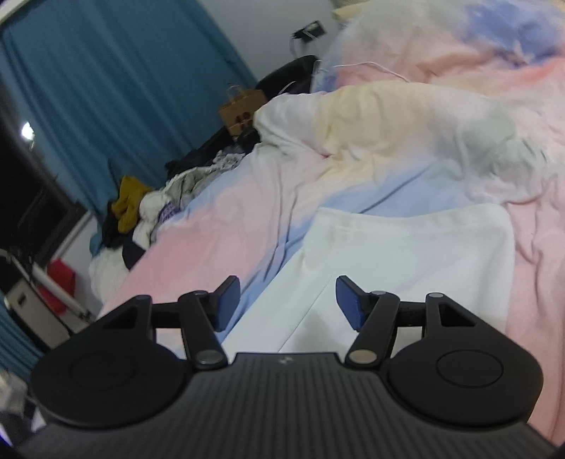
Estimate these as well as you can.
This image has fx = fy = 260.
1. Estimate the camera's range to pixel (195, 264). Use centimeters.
40 centimeters
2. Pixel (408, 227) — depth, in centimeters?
25 centimeters
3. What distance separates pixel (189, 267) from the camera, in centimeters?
40 centimeters
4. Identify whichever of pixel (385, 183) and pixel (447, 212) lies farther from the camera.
pixel (385, 183)
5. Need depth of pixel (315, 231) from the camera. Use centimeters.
30 centimeters
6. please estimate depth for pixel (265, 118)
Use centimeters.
65 centimeters
